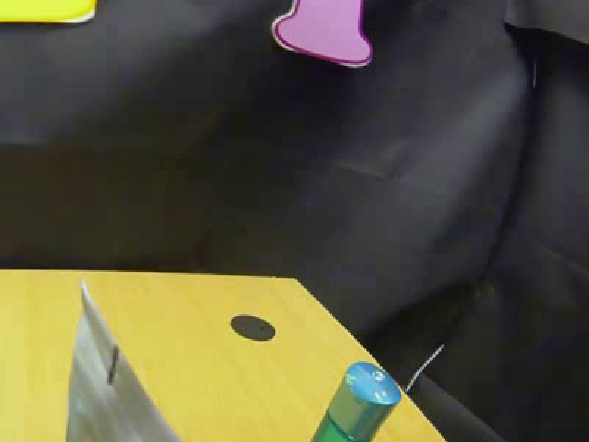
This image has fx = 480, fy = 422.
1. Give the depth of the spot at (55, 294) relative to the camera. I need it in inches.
~18.4in
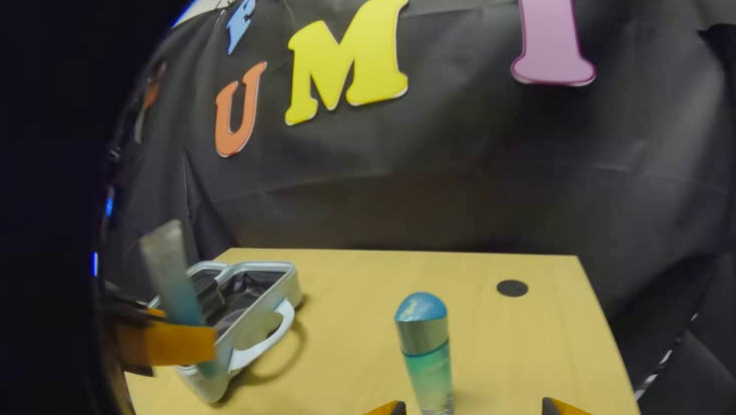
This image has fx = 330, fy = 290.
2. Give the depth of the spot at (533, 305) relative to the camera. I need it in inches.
~17.1in
